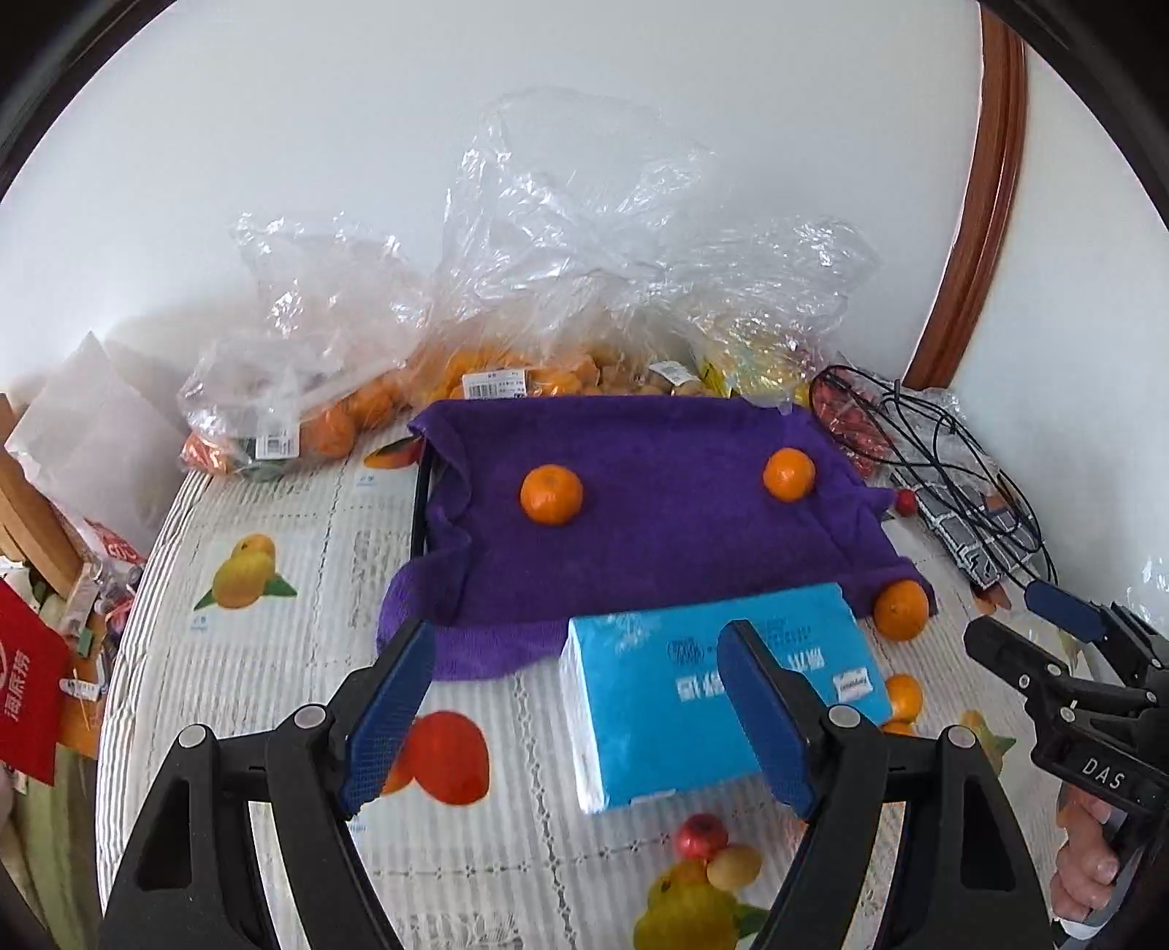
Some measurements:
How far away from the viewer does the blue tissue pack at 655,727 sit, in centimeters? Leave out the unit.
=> 16
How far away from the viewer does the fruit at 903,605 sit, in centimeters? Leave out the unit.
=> 24
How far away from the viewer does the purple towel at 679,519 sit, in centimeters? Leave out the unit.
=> 32
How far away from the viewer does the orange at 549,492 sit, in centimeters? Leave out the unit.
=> 29
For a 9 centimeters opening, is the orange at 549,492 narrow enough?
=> Yes
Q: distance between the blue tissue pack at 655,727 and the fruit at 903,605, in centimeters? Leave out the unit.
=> 20
